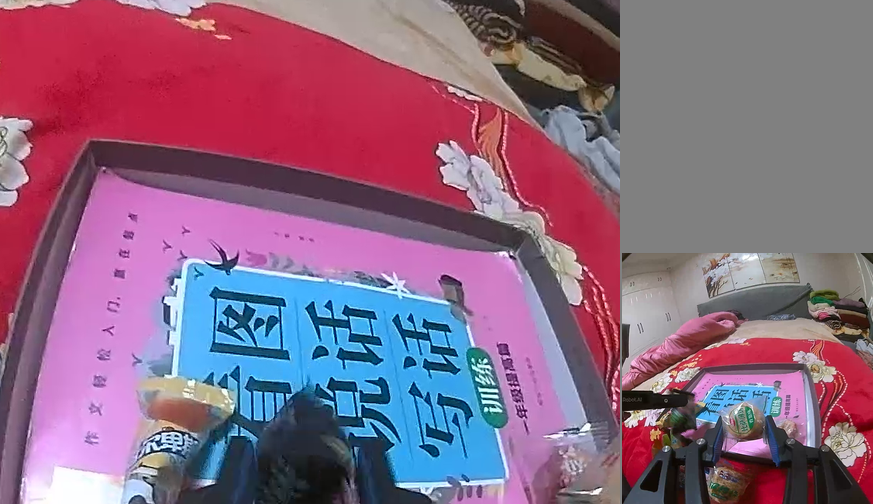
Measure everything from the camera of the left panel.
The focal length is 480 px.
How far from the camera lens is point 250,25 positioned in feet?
1.66

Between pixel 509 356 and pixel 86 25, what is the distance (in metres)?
0.45

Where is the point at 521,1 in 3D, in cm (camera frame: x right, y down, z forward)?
(72.1, -90.5, 139.4)

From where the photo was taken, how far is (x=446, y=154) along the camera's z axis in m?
0.43

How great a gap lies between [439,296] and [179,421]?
185 mm

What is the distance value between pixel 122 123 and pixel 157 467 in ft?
0.81

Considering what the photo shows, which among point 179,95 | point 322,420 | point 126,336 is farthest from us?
point 179,95

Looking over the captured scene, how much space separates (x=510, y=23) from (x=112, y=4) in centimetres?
135.9

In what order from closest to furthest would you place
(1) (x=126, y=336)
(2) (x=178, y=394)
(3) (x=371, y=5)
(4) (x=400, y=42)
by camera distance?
(2) (x=178, y=394) → (1) (x=126, y=336) → (4) (x=400, y=42) → (3) (x=371, y=5)

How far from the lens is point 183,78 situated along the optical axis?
1.215 feet

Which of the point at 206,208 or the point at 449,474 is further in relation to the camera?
the point at 206,208

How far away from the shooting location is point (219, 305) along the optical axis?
227 mm

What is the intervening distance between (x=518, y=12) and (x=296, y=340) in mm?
1637

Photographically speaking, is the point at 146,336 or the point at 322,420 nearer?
the point at 322,420

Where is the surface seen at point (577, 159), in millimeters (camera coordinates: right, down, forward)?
(824, -318, 1316)

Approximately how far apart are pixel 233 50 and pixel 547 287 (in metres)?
0.35

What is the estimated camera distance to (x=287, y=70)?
0.44m

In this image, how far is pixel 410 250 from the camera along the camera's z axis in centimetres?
30.5

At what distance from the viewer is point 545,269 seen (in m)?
0.31

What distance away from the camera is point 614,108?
1494 mm

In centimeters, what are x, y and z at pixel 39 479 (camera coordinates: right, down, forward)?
(-10.1, 8.0, 14.1)

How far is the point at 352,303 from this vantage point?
0.840 feet

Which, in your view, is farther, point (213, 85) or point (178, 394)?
point (213, 85)
